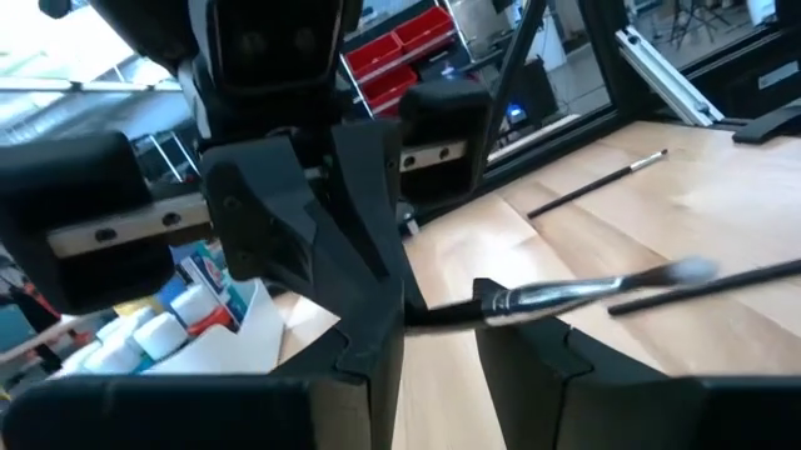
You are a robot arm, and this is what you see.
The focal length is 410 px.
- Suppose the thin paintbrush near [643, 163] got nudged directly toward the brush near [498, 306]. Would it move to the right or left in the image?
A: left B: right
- A
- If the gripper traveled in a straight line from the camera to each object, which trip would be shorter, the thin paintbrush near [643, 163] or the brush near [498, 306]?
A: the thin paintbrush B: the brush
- B
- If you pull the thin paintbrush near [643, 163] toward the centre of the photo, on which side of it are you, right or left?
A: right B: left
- B
